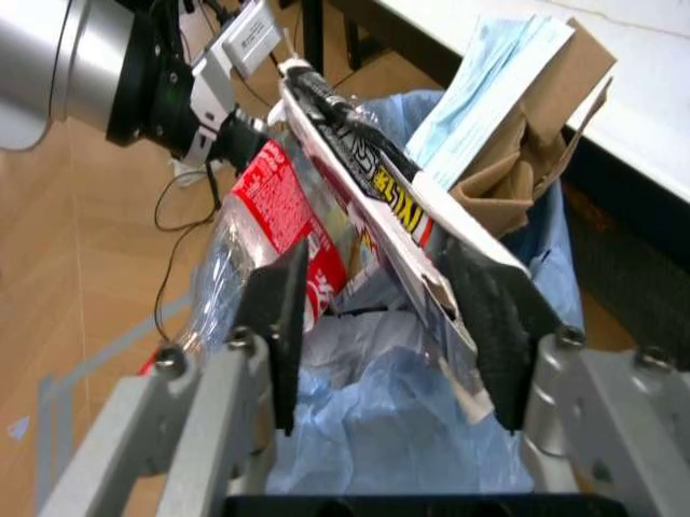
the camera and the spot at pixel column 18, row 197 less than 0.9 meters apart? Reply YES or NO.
NO
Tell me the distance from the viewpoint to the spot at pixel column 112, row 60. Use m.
about 0.228 meters
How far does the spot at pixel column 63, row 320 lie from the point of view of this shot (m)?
about 1.330 meters
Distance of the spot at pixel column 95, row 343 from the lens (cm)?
about 125.6 centimeters
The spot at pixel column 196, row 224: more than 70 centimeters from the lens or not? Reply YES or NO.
YES
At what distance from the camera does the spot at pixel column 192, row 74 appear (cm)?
about 26.5 centimeters
